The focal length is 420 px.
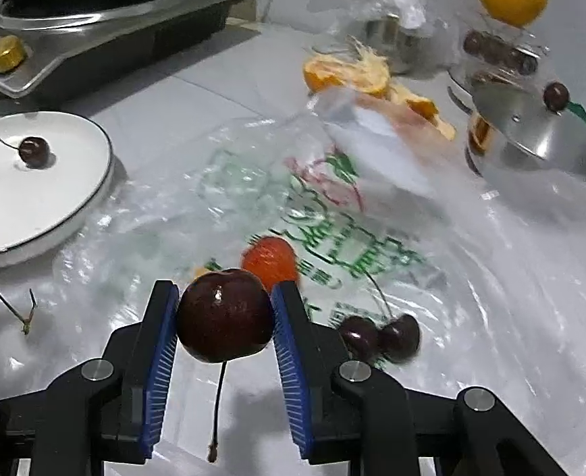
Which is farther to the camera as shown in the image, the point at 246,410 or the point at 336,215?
the point at 336,215

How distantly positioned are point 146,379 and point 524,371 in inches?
9.73

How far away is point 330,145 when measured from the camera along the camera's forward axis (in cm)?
26.1

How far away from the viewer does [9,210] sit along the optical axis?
0.26 metres

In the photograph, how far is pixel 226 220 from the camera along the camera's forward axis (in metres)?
0.29

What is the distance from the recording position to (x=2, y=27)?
1.194 ft

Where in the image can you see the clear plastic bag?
(365,254)

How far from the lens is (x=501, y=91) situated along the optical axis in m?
0.37

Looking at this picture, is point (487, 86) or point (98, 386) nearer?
point (98, 386)

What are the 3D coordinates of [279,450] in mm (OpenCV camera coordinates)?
(-3, 108, 192)

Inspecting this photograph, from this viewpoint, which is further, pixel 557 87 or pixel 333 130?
pixel 557 87

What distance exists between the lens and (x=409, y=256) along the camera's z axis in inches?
11.02

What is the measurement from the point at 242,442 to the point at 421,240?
0.17 metres

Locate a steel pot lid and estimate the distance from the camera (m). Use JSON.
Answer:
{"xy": [534, 140], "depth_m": 0.333}

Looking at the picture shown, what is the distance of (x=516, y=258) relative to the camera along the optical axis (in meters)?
0.31

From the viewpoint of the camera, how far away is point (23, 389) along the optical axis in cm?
18.2

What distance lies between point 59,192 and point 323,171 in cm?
20.1

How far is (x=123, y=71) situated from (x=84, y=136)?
0.558 feet

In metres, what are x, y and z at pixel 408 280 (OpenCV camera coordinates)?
(0.079, 0.030, 0.276)
